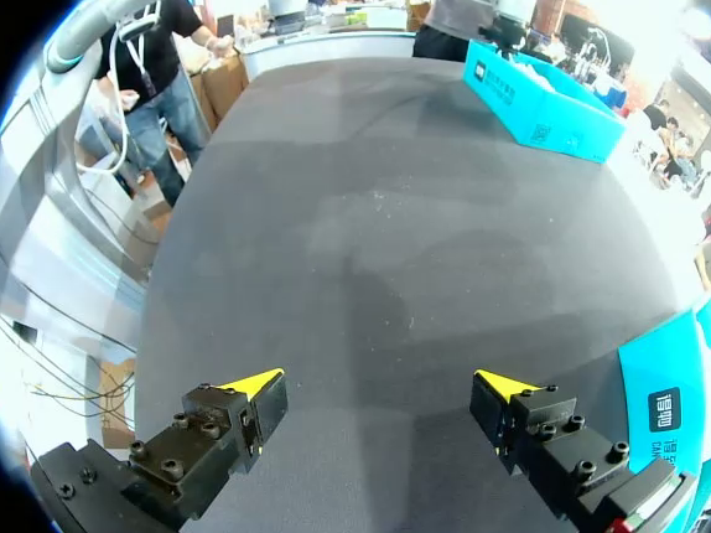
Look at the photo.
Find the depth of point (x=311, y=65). 67.8 centimeters
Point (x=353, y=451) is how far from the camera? 19.3 centimeters
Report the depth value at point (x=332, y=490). 17.3 centimeters
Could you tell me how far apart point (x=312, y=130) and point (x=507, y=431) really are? 49.8 centimeters
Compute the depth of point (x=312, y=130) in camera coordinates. 43.3 centimeters
